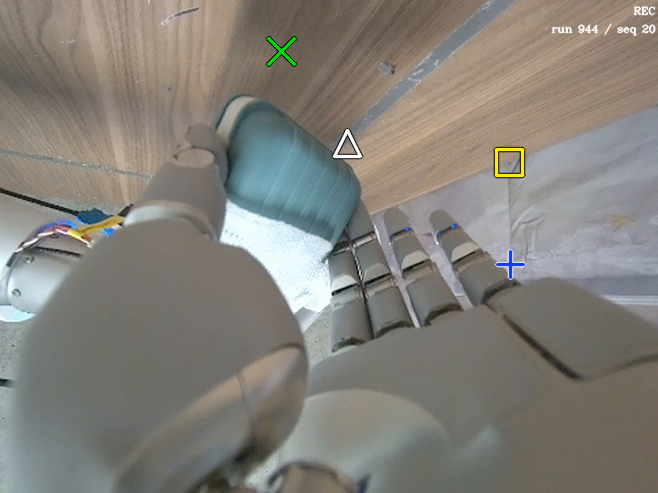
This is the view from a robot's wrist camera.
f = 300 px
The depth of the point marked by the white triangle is 42 cm.
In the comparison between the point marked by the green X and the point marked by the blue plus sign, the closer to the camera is the point marked by the green X.
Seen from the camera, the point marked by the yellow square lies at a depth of 47 cm.
